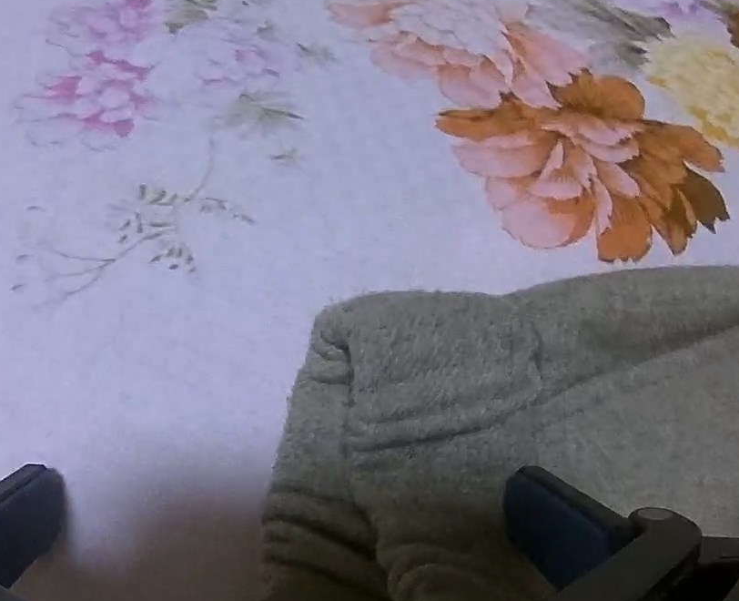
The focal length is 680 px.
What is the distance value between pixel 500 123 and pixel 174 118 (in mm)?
108

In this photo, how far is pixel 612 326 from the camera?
0.438 ft

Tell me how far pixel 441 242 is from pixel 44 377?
0.11m

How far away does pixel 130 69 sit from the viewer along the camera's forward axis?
8.36 inches

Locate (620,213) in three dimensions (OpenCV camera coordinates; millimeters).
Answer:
(81, -28, 207)

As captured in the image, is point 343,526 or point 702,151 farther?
point 702,151

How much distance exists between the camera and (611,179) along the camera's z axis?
21.7 cm

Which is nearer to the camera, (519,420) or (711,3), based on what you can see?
(519,420)

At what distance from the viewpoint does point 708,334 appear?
140 mm

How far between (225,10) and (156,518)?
0.20 m

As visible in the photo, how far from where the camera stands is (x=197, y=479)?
0.13m

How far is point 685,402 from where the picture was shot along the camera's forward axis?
0.13 m

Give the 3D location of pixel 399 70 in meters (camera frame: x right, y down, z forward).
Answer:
(0.012, -0.082, 0.236)

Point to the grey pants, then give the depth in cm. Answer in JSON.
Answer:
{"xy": [694, 392], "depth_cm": 13.1}

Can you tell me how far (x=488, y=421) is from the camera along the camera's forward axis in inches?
4.81

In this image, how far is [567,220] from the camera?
0.20 metres

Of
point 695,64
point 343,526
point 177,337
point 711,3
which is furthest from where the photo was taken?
point 711,3

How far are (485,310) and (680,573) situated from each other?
68mm
